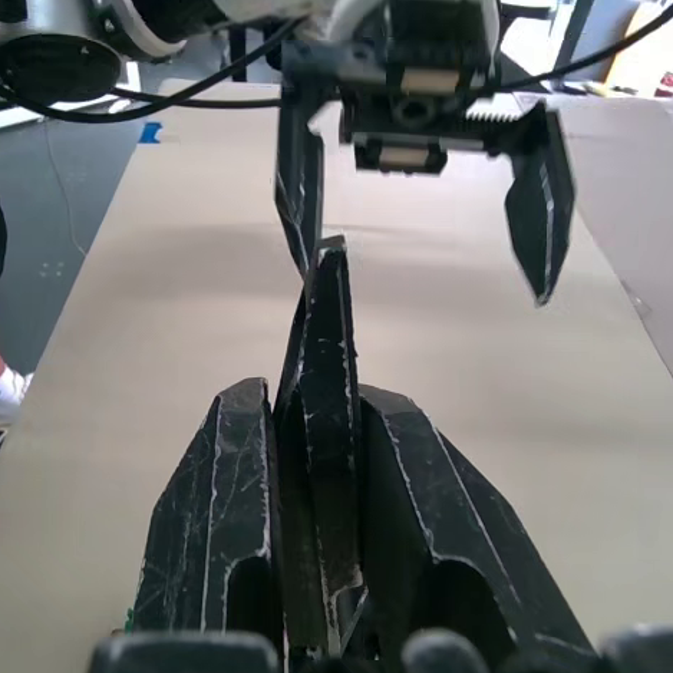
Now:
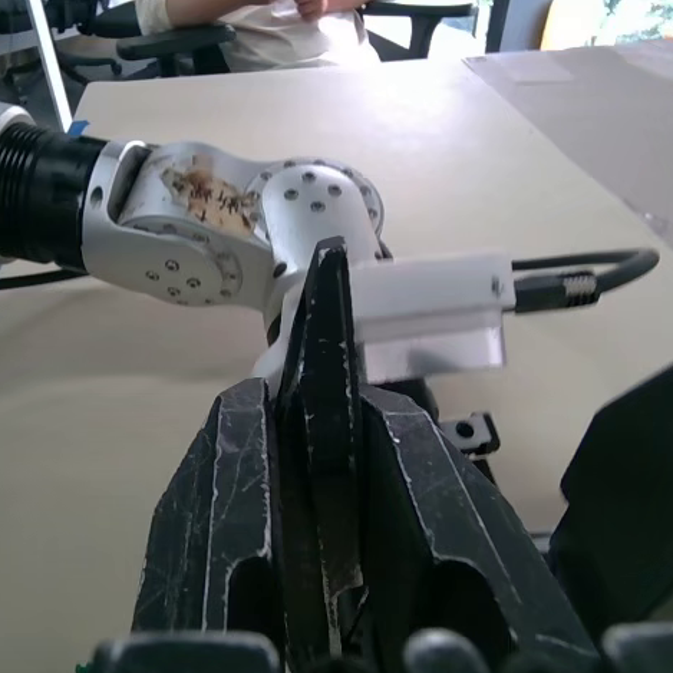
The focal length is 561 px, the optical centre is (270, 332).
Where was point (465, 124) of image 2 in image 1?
[502, 175]
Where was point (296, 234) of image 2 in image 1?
hidden
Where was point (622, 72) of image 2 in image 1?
[666, 135]
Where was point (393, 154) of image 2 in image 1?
[429, 201]
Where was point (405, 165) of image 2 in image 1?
[436, 215]
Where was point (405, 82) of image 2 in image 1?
hidden
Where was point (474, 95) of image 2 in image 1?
hidden
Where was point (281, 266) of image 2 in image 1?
hidden
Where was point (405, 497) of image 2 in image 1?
on the gripper
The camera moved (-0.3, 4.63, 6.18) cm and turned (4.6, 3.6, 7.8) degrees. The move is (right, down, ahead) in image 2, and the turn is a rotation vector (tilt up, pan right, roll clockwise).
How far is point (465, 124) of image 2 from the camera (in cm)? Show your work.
Match in image 1: (502, 175)
Lens distortion: small
With the camera's turn undone = (502, 175) rotated by (-4.6, -3.6, -7.8) degrees = (438, 199)
Shift in y = 199 - 124 = 75 px
Pixels from centre = 199 - 332 = -133 px
Depth = (focal length * move down - pixels from centre * move ahead) / shift = (561 * 4.63 - (-133) * 6.18) / 75 = (2597.43 - (-821.94)) / 75 = 3419.37 / 75 = 45.6 cm
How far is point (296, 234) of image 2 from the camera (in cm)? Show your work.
Match in image 1: hidden, so can't triangulate
Depth by eye ~ 21.0 cm
